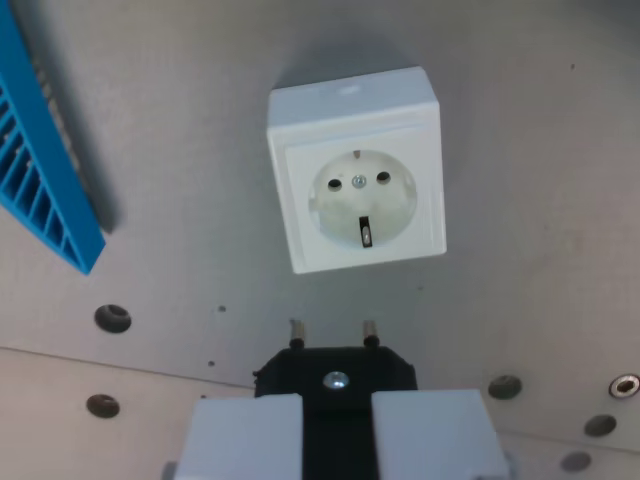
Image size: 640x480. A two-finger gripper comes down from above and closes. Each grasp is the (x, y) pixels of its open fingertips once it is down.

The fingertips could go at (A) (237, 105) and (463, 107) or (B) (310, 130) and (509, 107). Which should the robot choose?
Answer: A

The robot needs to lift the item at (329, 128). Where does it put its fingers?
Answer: [[255, 180], [458, 151]]

